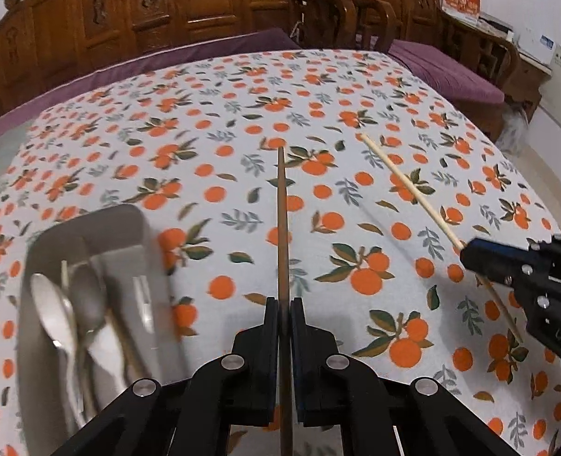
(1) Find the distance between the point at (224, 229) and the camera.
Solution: 0.254 metres.
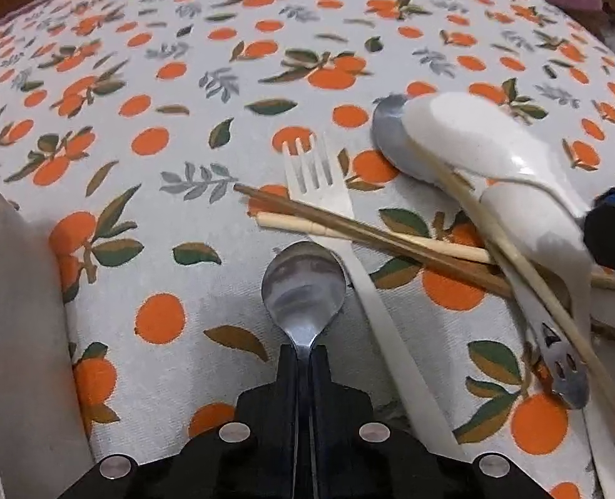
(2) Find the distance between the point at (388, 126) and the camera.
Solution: 0.171 metres.
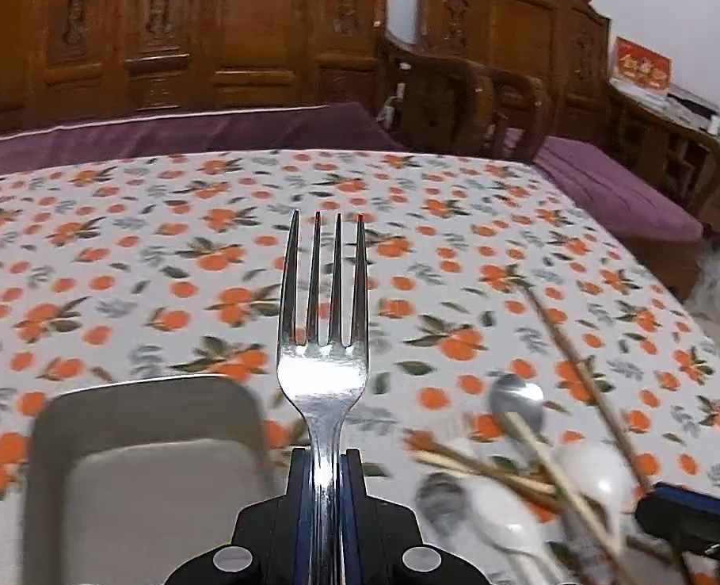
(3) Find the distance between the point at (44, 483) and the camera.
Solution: 0.194 metres.
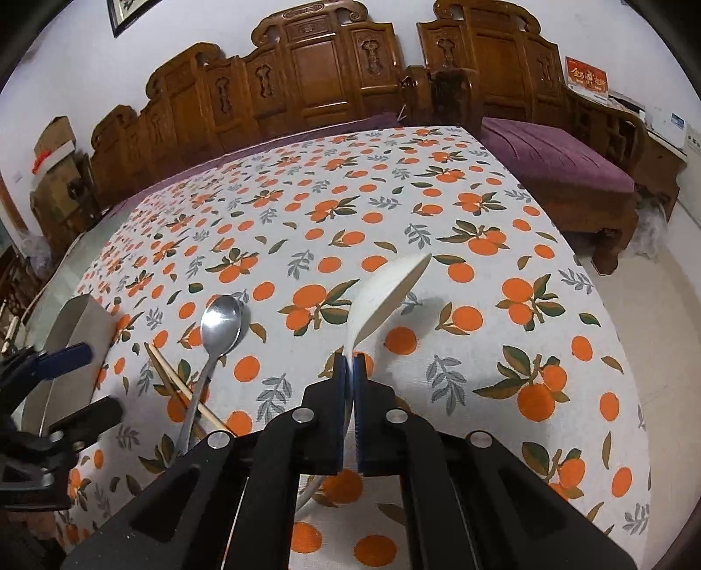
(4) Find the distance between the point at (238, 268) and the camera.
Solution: 0.256 metres.
